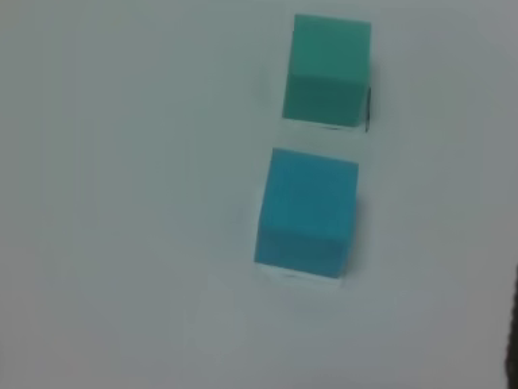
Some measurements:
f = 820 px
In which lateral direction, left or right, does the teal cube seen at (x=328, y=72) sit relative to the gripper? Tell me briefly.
I'm going with right.
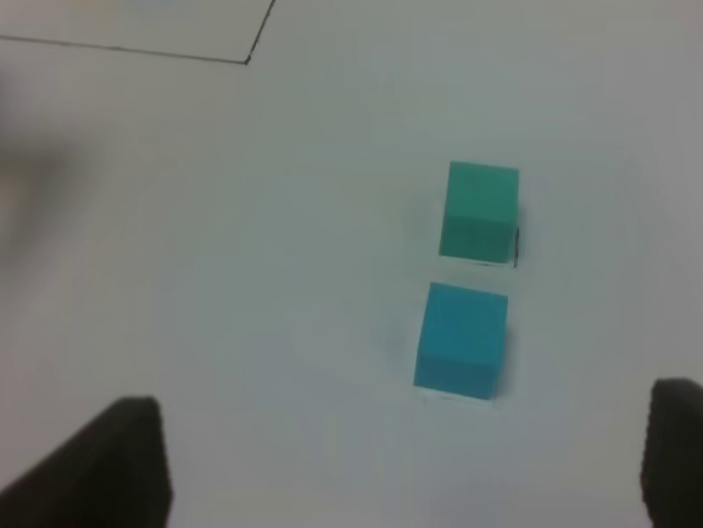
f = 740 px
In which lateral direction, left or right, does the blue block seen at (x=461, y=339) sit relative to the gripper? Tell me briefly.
I'm going with right.
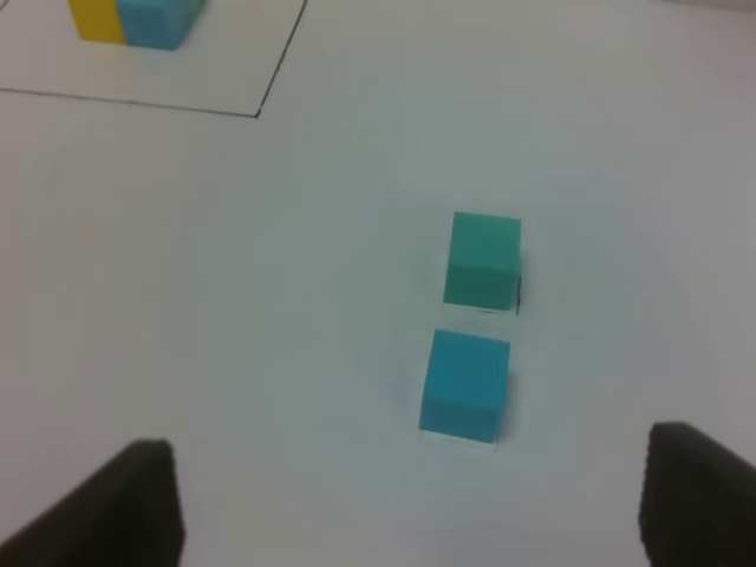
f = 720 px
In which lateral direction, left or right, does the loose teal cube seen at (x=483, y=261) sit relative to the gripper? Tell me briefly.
I'm going with right.
